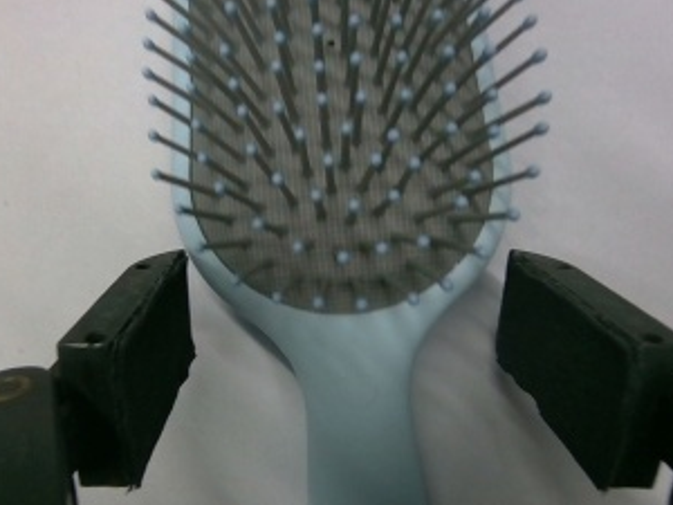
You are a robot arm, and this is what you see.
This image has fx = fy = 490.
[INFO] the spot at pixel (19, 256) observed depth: 0.115 meters
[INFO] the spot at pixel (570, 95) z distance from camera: 0.126 meters
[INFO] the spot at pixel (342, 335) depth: 0.090 meters
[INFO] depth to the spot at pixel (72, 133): 0.122 meters
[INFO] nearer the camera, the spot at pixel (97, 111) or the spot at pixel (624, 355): The spot at pixel (624, 355)
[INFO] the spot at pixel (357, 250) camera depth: 0.084 meters
